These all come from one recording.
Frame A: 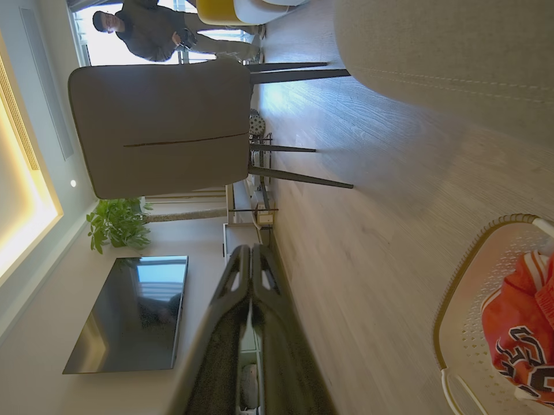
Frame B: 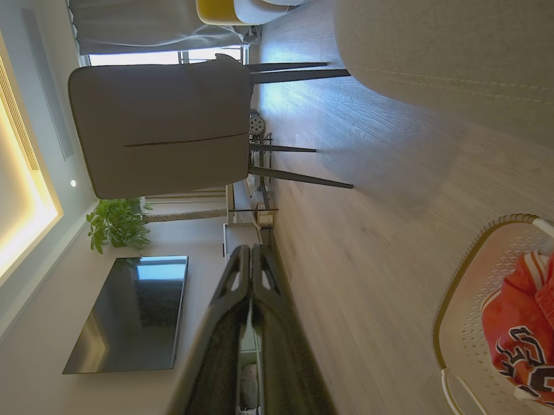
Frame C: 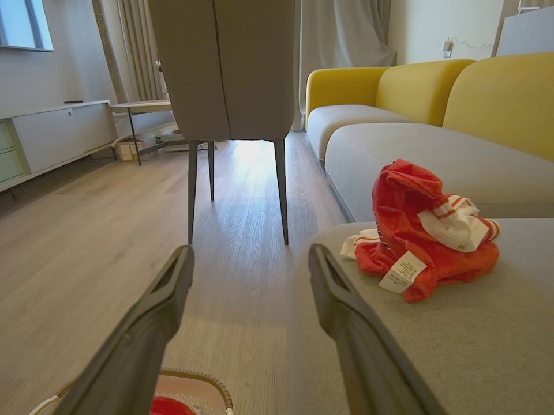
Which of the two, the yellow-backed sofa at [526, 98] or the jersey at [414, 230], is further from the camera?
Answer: the yellow-backed sofa
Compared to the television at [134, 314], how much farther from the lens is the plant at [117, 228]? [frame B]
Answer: 0.91 meters
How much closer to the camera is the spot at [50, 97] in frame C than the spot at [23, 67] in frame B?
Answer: 0.58 meters
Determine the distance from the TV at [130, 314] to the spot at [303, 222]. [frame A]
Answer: 1.64 meters
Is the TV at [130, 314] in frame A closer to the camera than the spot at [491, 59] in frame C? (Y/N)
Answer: N
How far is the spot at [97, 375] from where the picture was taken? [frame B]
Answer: 1.96 meters
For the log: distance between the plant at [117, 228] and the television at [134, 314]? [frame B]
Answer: 1.31 meters
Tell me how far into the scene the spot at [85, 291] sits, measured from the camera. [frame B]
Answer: 2.65 meters
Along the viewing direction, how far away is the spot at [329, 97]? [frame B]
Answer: 1.31 meters
